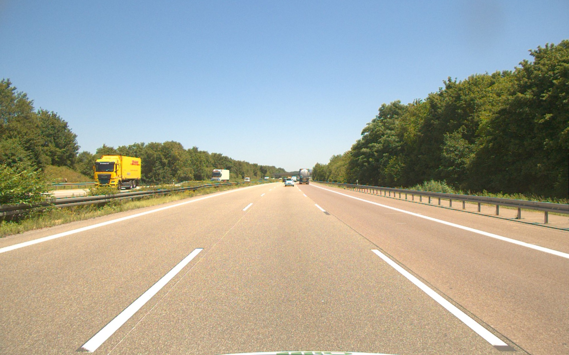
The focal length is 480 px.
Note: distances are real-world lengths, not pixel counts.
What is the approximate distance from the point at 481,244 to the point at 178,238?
7.42 meters

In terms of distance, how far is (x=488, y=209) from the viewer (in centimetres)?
2508

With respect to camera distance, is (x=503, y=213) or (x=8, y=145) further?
(x=8, y=145)

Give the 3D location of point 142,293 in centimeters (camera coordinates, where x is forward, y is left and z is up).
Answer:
(633, 194, -150)

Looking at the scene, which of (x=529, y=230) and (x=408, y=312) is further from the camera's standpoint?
(x=529, y=230)

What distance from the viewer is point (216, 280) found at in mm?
7181

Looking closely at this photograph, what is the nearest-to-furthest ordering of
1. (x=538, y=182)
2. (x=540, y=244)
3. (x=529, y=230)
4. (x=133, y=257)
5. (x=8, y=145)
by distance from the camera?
(x=133, y=257) → (x=540, y=244) → (x=529, y=230) → (x=538, y=182) → (x=8, y=145)

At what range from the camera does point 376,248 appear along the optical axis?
1067 centimetres

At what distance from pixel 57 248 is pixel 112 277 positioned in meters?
3.80

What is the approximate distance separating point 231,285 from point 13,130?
206ft

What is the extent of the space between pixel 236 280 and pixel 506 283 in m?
4.10

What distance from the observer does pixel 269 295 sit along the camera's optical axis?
20.5ft

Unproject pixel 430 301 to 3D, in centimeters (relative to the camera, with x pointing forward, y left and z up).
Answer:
(615, -182, -155)

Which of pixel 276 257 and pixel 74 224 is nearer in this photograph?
pixel 276 257

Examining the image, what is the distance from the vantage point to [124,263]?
334 inches

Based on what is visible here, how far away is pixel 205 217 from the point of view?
1805cm

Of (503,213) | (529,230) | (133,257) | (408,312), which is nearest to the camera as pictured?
(408,312)

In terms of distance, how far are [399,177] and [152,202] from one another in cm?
4361

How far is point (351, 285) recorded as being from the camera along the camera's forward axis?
700cm

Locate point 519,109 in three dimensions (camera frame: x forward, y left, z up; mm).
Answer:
(37081, -17819, 4831)

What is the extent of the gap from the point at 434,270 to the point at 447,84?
183ft

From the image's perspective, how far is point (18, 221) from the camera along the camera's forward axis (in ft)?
48.5

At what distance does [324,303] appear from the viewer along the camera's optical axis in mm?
5865
